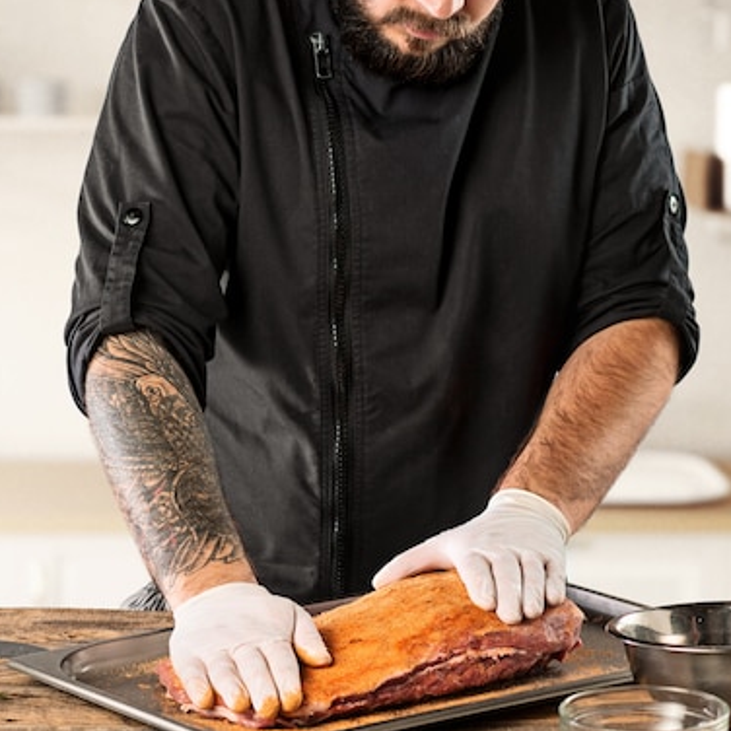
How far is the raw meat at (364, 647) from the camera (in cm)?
162.8
